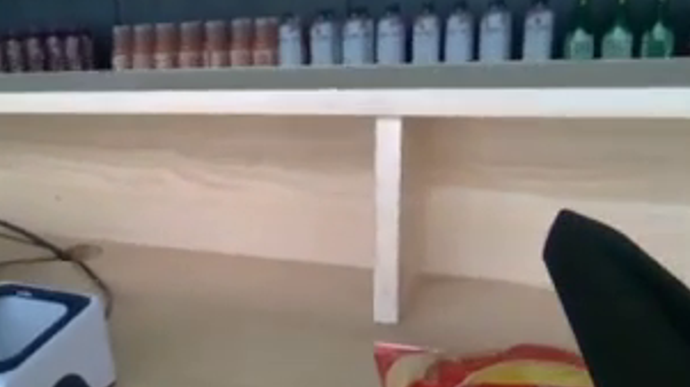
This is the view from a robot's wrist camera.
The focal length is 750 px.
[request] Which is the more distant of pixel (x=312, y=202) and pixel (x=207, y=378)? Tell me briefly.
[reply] Of the two, pixel (x=312, y=202) and pixel (x=207, y=378), the farther is pixel (x=312, y=202).
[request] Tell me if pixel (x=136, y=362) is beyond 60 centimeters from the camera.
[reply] No
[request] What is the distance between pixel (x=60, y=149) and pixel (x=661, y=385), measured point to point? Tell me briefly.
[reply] Going straight from pixel (x=60, y=149) to pixel (x=661, y=385) covers 75.3 centimeters.
